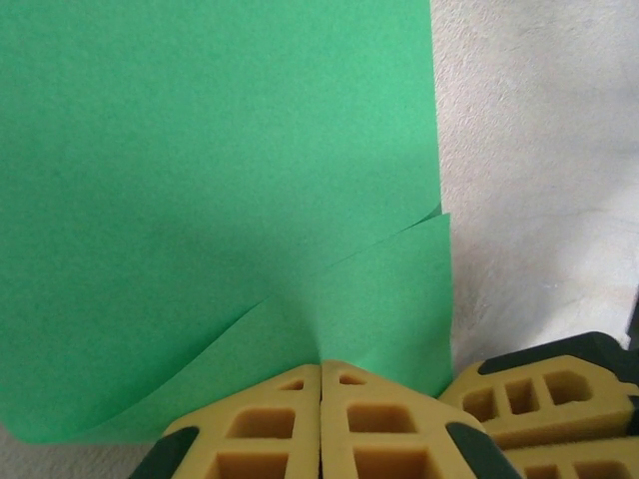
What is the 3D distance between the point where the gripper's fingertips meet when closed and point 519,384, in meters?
0.063

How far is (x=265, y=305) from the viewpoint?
0.080 m

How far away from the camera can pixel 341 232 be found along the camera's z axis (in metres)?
0.088

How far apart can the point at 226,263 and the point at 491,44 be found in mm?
91

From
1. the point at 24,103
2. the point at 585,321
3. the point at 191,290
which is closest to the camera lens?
the point at 24,103

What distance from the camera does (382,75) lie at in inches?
3.32

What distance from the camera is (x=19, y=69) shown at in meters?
0.050

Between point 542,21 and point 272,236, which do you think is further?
point 542,21

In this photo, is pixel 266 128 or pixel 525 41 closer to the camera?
pixel 266 128

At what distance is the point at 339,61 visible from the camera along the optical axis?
3.04 inches

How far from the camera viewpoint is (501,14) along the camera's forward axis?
0.103m

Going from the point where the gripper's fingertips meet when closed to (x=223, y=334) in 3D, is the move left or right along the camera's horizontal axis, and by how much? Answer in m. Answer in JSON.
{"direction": "left", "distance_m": 0.019}

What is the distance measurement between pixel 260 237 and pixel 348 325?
0.035 meters

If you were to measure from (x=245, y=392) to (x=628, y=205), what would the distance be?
216 mm

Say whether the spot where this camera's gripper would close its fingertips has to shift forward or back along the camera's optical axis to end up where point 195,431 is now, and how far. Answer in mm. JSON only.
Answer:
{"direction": "back", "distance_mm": 31}

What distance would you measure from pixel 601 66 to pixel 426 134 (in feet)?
0.322

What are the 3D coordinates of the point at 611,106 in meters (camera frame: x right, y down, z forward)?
(0.120, -0.053, 0.156)

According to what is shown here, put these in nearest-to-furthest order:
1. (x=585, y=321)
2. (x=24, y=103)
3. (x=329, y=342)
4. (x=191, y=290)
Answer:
(x=24, y=103)
(x=191, y=290)
(x=329, y=342)
(x=585, y=321)

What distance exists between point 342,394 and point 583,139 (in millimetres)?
141

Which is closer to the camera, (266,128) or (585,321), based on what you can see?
(266,128)

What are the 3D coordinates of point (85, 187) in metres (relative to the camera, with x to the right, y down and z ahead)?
(-0.034, -0.007, 0.057)

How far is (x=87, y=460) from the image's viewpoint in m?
0.067

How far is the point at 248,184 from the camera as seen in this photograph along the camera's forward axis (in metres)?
0.072

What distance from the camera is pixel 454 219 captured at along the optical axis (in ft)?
0.368

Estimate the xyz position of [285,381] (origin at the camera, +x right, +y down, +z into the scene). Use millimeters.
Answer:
(-6, 30, 80)

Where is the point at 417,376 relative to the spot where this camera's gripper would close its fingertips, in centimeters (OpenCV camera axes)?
(3.1, 0.9, 2.7)
